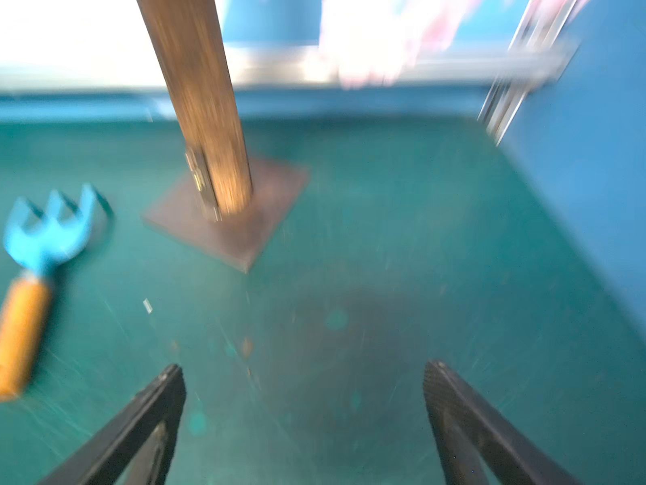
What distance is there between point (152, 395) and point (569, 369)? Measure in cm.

26.6

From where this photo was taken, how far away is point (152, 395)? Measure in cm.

8.2

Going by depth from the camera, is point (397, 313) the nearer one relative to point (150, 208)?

yes

